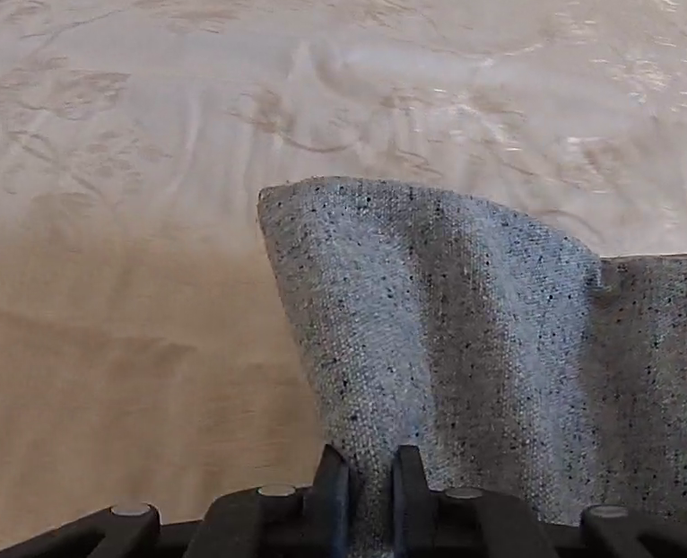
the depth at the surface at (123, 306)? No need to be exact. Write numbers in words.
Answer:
thirty-two centimetres
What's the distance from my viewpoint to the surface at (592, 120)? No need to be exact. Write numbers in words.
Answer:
forty-one centimetres
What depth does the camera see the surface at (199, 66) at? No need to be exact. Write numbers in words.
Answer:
forty-three centimetres
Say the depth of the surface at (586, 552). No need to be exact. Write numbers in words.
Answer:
nine centimetres
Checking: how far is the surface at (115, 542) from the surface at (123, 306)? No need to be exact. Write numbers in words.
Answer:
twenty-five centimetres
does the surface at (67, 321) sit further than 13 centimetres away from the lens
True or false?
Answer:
true
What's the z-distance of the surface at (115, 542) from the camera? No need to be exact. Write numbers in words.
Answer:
eight centimetres
